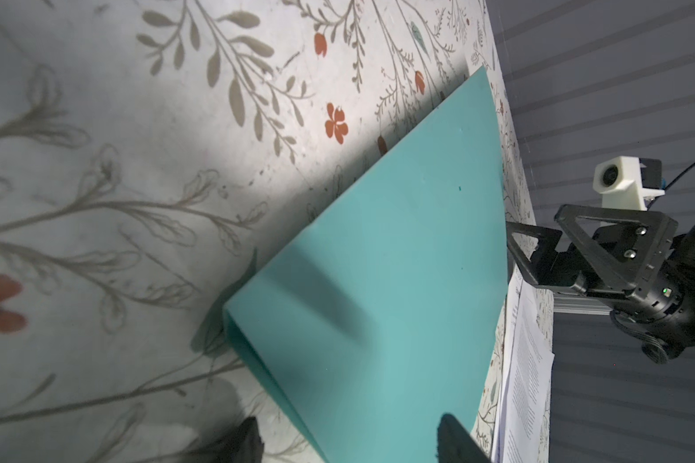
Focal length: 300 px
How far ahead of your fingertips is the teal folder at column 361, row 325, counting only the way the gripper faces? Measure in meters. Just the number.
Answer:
0.043
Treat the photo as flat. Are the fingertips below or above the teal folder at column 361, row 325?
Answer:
below
